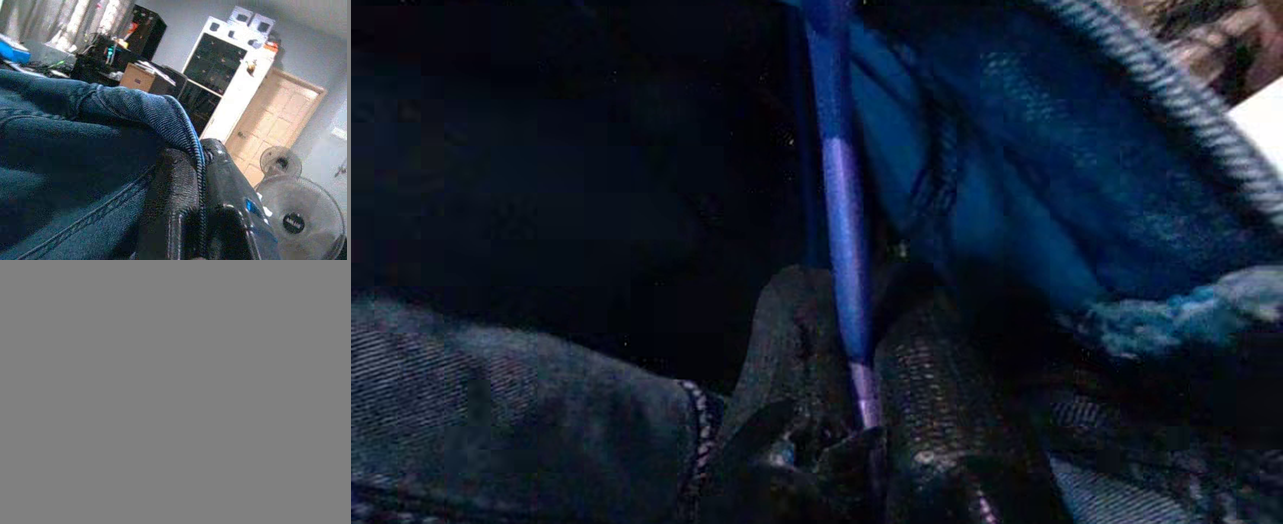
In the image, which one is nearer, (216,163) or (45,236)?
(216,163)

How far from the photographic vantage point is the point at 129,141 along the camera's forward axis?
0.107 meters

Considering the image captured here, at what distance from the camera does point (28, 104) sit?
0.133m

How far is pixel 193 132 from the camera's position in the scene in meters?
0.081

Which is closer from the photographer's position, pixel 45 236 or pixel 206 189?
pixel 206 189

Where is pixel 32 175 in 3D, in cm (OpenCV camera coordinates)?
(-7.7, 2.6, 11.9)

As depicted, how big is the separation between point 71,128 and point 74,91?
0.023 m

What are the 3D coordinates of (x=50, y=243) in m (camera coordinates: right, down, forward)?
(-0.057, 0.054, 0.102)

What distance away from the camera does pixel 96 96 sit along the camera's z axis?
0.368ft

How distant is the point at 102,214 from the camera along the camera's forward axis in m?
0.099

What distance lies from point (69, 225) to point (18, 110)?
7.4cm

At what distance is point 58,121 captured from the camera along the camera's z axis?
0.113m

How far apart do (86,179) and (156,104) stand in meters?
0.056

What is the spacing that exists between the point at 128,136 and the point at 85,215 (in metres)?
0.043

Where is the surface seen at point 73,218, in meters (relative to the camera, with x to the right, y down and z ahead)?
(-0.048, 0.043, 0.105)

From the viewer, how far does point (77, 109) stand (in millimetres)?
116

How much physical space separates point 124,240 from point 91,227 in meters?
0.017

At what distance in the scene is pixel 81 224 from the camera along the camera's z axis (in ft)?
0.331

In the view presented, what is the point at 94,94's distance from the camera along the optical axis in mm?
113

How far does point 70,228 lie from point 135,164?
1.69 inches
